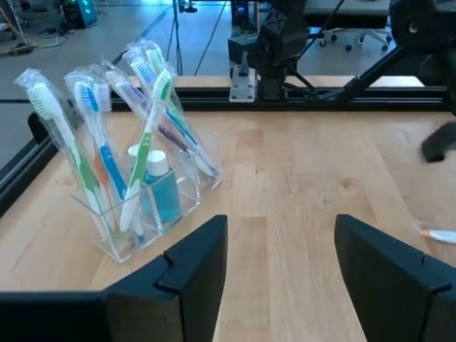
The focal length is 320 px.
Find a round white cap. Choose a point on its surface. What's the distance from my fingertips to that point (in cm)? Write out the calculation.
Where the fingertips would meet: pixel (280, 225), depth ≈ 11.0 cm
Round white cap: pixel (156, 157), depth ≈ 34.1 cm
Ahead = object depth - fingertip depth = 34.1 - 11.0 = 23.1 cm
Right of the fingertips ≈ -11.2 cm
Down from the fingertips ≈ -3.2 cm
Distance = √(ahead² + right² + down²) = √(23.1² + (-11.2)² + (-3.2)²) = 25.9 cm
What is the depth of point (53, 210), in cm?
41.5
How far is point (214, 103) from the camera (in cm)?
61.9
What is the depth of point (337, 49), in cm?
340.5
